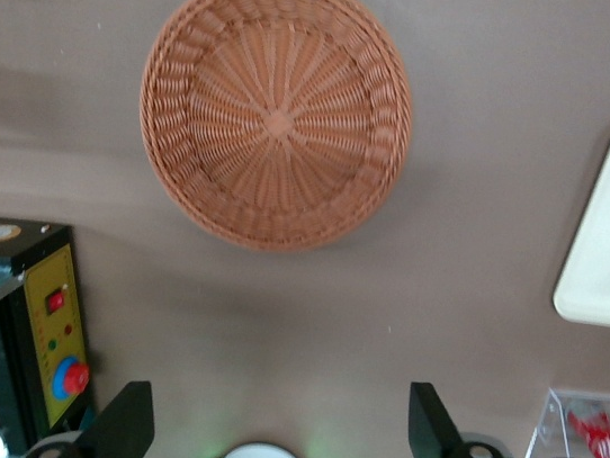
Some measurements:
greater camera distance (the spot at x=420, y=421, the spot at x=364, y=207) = The spot at x=364, y=207
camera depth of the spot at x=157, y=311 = 63.3 centimeters
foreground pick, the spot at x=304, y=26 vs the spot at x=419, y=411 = The spot at x=419, y=411
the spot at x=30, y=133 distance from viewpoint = 55.9 centimeters
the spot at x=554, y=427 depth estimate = 64.2 centimeters
